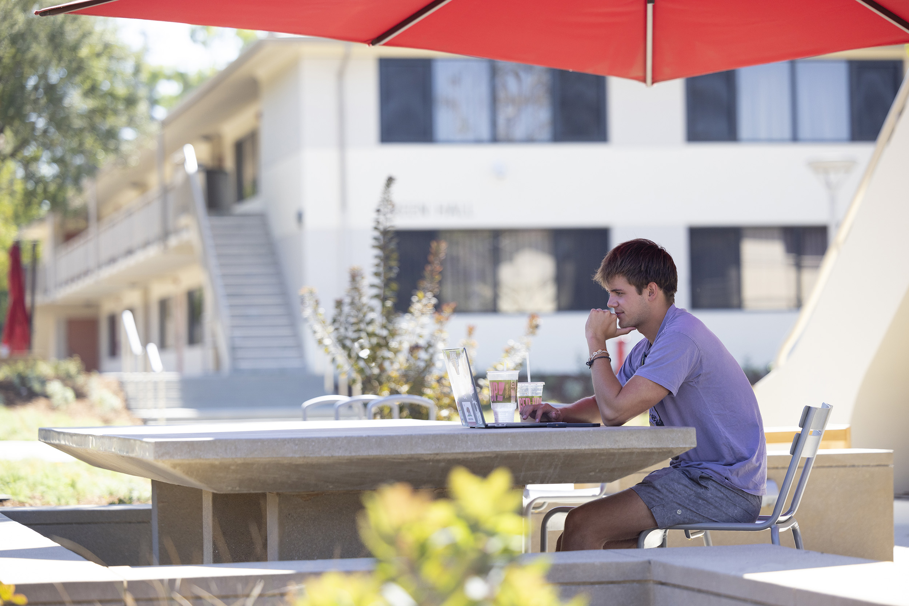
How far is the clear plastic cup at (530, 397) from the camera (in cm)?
719.9
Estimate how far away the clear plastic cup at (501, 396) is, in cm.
688.3
